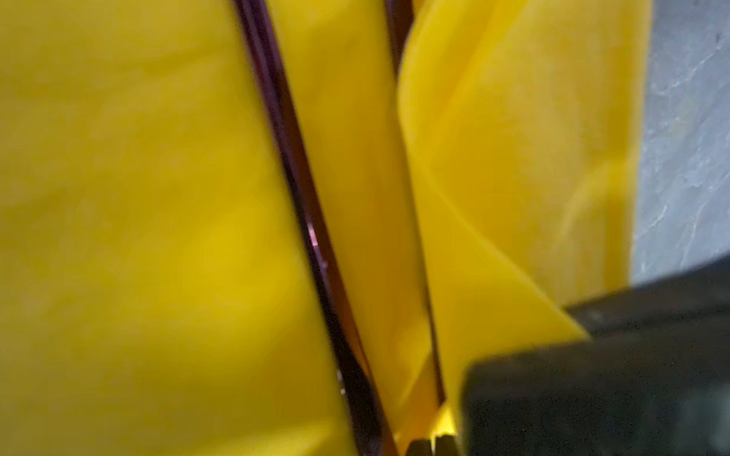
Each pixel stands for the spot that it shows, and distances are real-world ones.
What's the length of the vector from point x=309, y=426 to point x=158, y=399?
That's roughly 3 cm.
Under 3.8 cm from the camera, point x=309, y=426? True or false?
false
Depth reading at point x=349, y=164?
I'd estimate 7 cm.
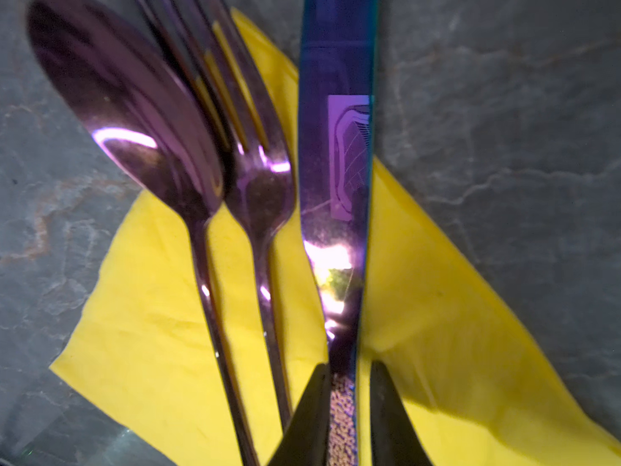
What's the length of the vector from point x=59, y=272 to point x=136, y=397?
That's roughly 7 cm.
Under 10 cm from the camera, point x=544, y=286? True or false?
true
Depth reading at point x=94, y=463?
I'd estimate 24 cm.
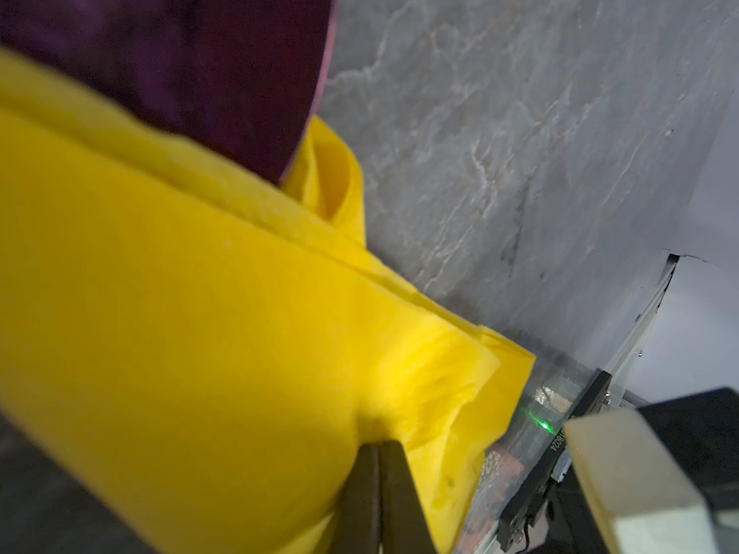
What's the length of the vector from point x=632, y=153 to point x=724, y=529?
That's roughly 16 cm.
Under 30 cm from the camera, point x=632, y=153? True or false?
true
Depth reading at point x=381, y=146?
I'd estimate 7 cm.
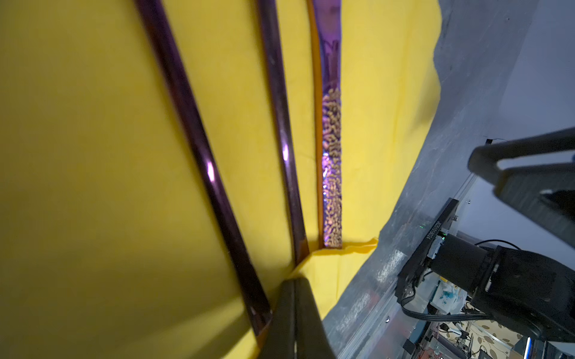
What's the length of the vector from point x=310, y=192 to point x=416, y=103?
That's roughly 8 cm.
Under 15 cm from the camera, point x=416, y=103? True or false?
true
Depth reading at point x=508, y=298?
I'd estimate 23 cm.
